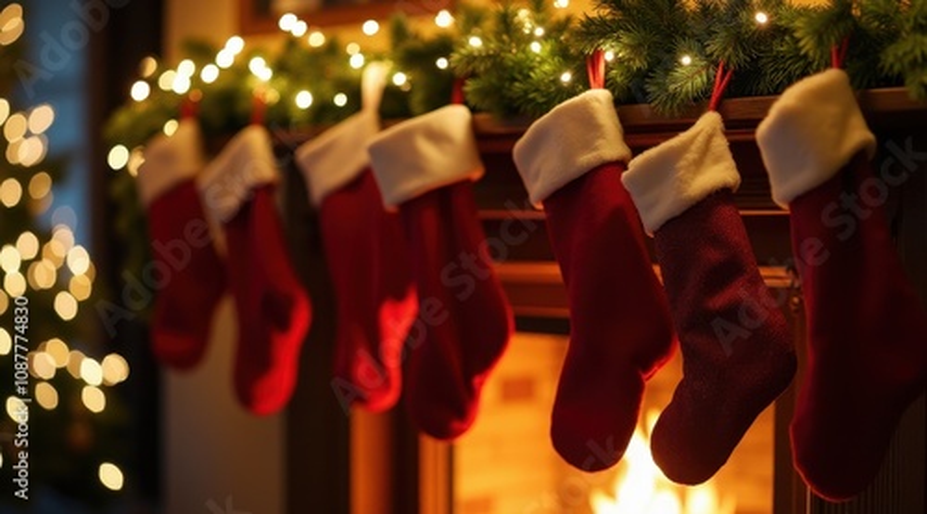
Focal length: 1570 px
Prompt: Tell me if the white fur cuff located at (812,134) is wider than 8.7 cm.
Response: Yes

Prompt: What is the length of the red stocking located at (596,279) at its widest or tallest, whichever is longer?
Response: The real-world length of the red stocking located at (596,279) comes to approximately 44 cm.

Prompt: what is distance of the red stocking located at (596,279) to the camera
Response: The camera is separated from the red stocking located at (596,279) by 190 cm.

